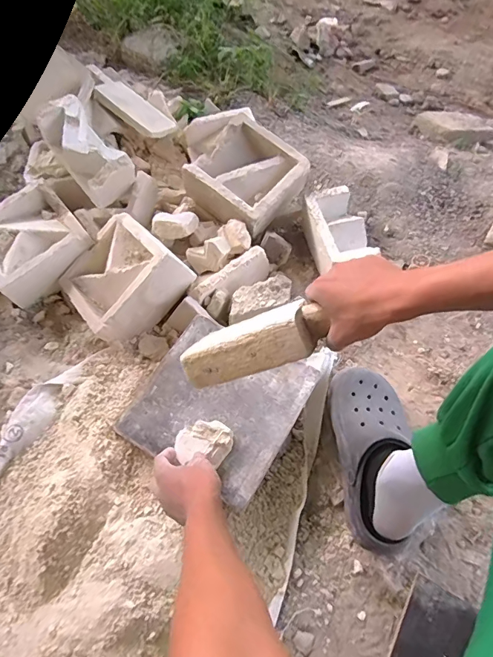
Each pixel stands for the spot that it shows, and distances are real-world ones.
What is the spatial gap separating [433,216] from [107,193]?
2.374ft

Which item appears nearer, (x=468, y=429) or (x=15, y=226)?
(x=468, y=429)

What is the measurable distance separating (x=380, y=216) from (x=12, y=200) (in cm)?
79.3

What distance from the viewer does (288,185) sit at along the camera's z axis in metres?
0.872

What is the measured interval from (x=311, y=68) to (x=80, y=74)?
1116 mm

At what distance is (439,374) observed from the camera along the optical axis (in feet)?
2.456

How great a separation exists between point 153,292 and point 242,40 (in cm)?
133.7

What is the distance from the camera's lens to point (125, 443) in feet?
2.143

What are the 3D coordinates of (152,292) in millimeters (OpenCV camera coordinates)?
(-171, -66, 769)

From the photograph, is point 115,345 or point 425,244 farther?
point 425,244

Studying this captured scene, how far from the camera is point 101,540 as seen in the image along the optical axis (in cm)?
58.4

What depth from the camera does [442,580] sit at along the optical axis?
0.585m

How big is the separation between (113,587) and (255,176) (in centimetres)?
75.3

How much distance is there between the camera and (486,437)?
1.427 feet

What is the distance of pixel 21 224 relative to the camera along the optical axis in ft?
2.765

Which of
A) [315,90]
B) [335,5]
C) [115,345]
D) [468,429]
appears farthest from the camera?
[335,5]

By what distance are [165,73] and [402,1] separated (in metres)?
1.462

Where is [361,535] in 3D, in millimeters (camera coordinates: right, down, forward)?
(160, 286, 582)

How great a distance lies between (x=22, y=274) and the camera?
0.802 meters

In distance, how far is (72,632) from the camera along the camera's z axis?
52.5 centimetres

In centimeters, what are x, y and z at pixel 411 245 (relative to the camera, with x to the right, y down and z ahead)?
(35.9, -18.1, 91.4)

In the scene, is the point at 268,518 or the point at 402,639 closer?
the point at 402,639

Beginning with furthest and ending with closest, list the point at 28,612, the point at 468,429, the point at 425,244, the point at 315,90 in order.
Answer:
the point at 315,90, the point at 425,244, the point at 28,612, the point at 468,429
